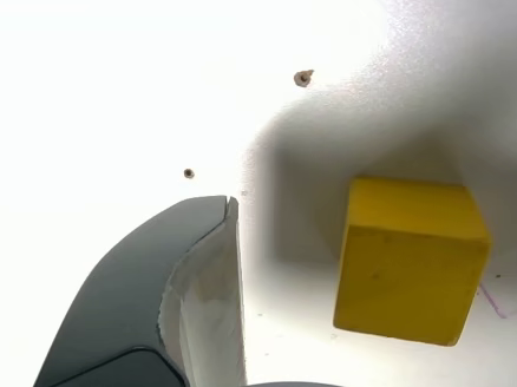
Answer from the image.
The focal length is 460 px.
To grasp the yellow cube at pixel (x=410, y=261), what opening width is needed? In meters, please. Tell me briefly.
The real width of the yellow cube at pixel (x=410, y=261) is roughly 0.04 meters.
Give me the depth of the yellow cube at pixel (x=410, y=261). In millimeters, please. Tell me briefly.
The camera is separated from the yellow cube at pixel (x=410, y=261) by 139 millimeters.
